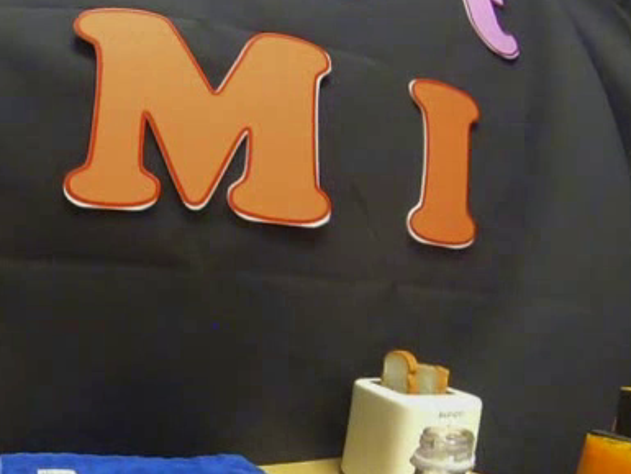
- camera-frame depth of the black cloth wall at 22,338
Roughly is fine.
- 52 centimetres.
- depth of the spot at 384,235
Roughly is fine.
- 73 centimetres.
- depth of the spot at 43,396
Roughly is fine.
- 53 centimetres.
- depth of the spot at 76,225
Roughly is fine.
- 56 centimetres.
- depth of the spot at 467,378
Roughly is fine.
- 79 centimetres.
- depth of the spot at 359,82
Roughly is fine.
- 75 centimetres.
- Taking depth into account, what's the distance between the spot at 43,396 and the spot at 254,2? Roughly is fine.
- 68 centimetres.
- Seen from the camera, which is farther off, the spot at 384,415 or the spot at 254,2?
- The spot at 254,2.
